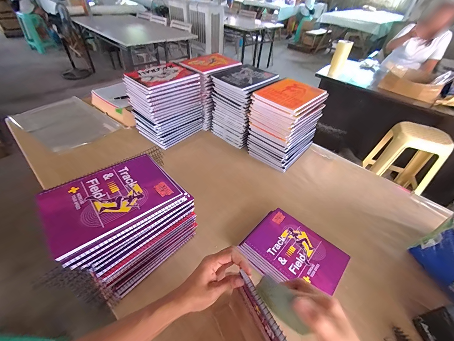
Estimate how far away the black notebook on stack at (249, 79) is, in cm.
78.4
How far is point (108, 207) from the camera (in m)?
0.380
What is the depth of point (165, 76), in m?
0.727
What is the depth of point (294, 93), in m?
0.689
